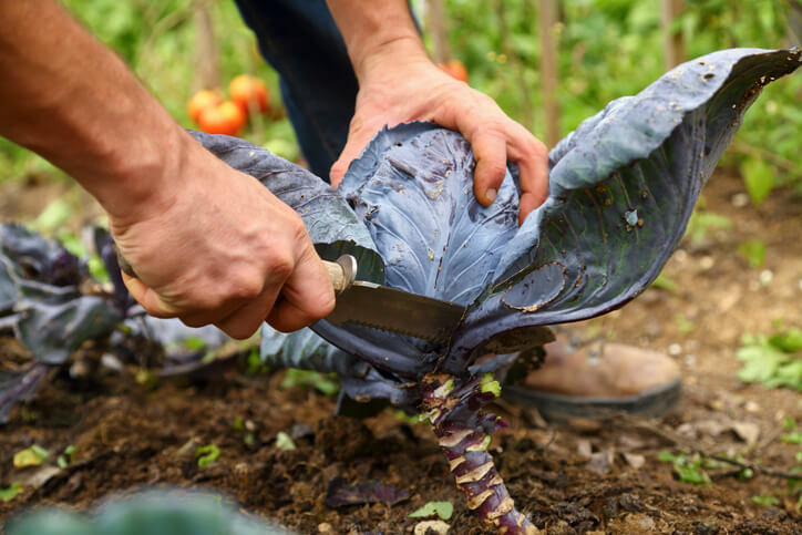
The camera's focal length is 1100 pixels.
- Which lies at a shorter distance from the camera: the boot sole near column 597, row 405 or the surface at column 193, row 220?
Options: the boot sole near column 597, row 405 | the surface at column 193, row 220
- the surface at column 193, row 220
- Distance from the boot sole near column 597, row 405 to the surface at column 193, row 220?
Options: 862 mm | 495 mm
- 495 mm
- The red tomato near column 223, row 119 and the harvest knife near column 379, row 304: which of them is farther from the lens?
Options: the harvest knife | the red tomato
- the red tomato
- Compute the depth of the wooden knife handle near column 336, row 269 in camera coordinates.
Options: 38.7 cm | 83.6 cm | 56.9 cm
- 56.9 cm
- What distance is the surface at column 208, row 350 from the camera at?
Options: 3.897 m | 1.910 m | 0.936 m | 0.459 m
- 0.936 m
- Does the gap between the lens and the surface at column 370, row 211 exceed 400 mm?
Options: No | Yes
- Yes
